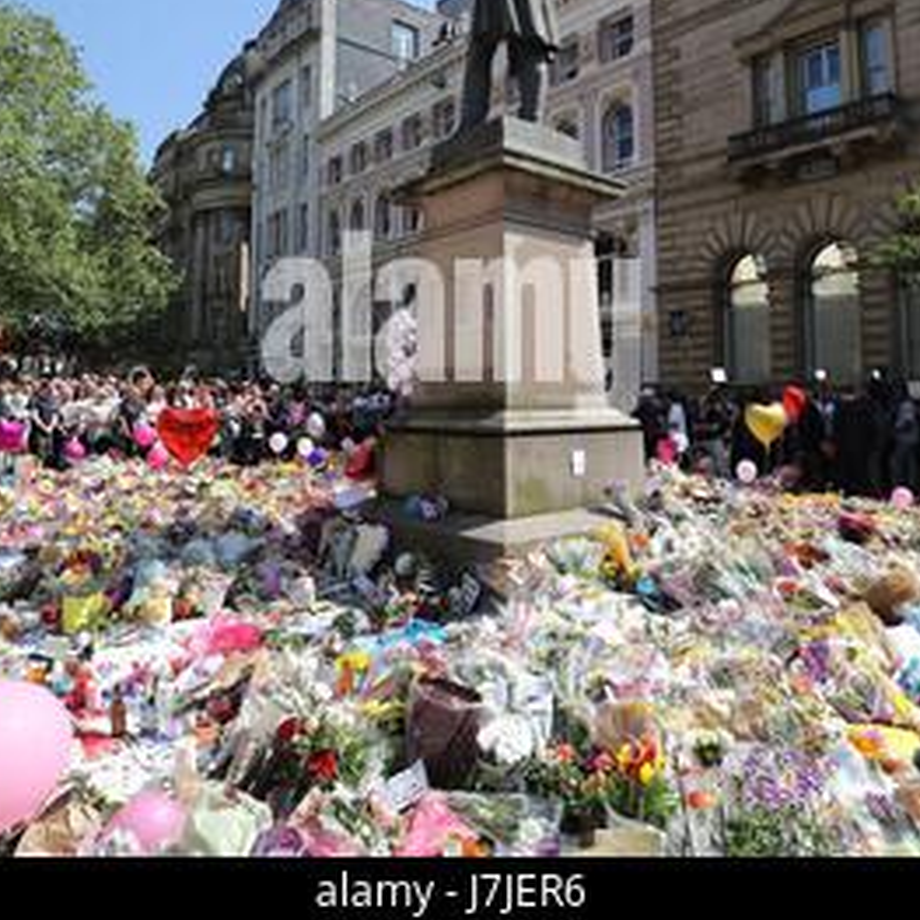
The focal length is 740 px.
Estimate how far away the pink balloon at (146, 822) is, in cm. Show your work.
Edges: (107, 824), (186, 824)
Actual size ≈ 23.7 cm
Size in the image = 186 - 107 = 79 px
Depth = focal length * actual size / size in the image = 740 * 23.7 / 79 = 222.0 cm
